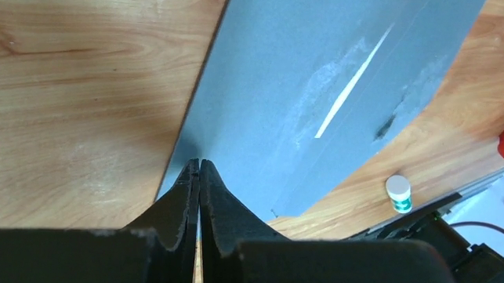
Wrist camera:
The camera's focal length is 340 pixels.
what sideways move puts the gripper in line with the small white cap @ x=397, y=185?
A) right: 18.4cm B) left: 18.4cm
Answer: A
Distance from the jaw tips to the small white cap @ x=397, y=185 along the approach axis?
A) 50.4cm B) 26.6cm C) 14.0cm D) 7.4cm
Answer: D
